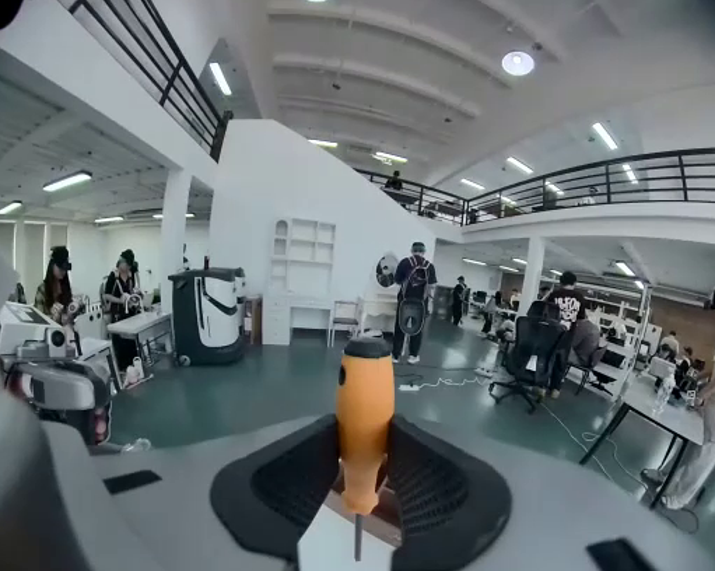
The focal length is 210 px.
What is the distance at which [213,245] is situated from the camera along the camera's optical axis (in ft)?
9.94

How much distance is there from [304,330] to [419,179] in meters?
7.55

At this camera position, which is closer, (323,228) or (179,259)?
(179,259)

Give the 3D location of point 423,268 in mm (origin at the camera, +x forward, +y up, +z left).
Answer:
(2510, 221, -795)

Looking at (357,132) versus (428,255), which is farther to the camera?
(357,132)

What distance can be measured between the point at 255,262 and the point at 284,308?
3.047 ft

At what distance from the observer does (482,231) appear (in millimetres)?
4708

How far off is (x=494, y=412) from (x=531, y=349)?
728 millimetres

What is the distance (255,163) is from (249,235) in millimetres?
1188

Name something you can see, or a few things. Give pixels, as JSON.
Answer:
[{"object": "orange-handled screwdriver", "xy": [365, 421]}]

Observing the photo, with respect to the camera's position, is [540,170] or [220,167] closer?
[220,167]

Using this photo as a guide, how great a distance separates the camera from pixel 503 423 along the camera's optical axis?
1459 mm

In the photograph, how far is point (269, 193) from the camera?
3118mm

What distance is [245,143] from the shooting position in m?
2.98

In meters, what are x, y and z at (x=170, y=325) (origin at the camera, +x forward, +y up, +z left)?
(2.170, -0.433, 2.393)

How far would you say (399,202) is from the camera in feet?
17.45

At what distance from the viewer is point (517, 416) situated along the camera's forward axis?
1533mm

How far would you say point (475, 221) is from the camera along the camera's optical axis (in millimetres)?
5769
